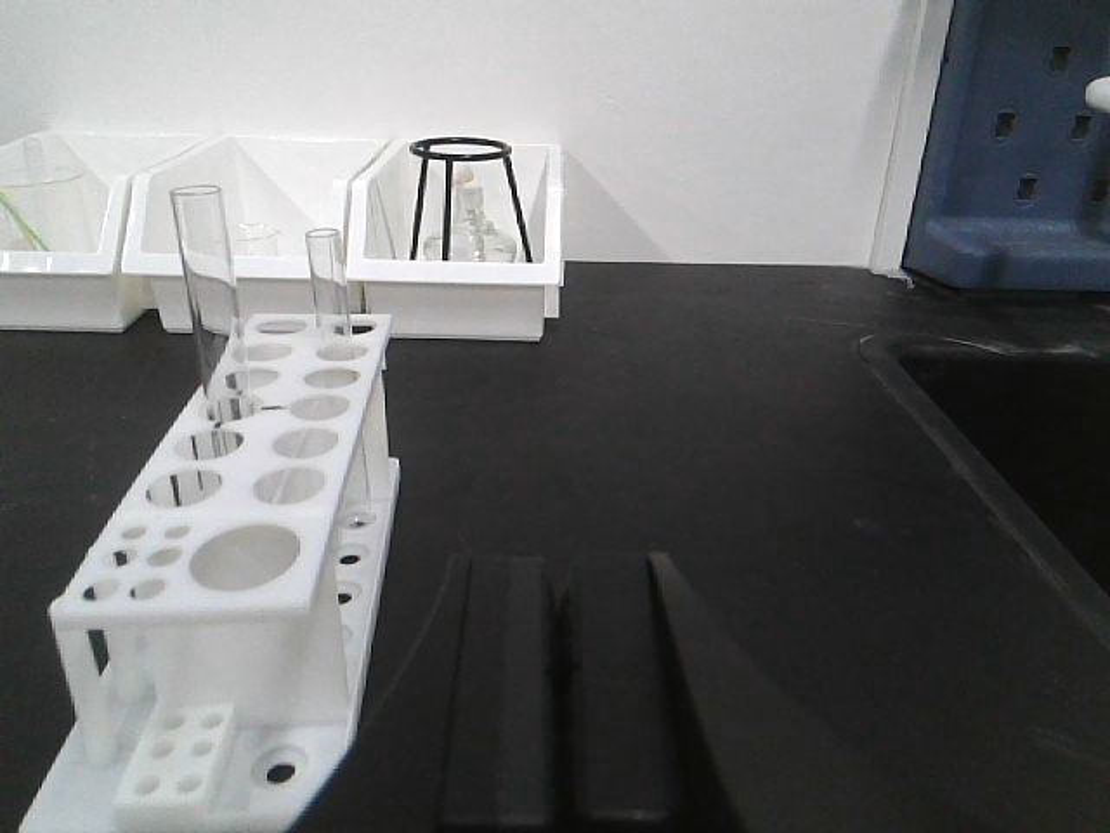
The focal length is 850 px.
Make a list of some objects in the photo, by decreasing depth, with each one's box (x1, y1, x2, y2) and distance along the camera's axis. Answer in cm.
white plastic bin: [123, 135, 387, 331]; 80.9 cm
clear glass bottle: [423, 165, 517, 262]; 70.4 cm
clear glass beaker: [234, 222, 281, 257]; 67.2 cm
clear glass beaker: [0, 165, 95, 252]; 66.9 cm
white plastic bin: [0, 132, 203, 331]; 66.8 cm
white plastic bin: [347, 142, 564, 340]; 64.1 cm
black sink: [862, 337, 1110, 635]; 60.1 cm
glass test tube: [305, 227, 352, 345]; 37.8 cm
glass test tube: [172, 186, 253, 422]; 30.6 cm
white test tube rack: [21, 314, 399, 833]; 28.3 cm

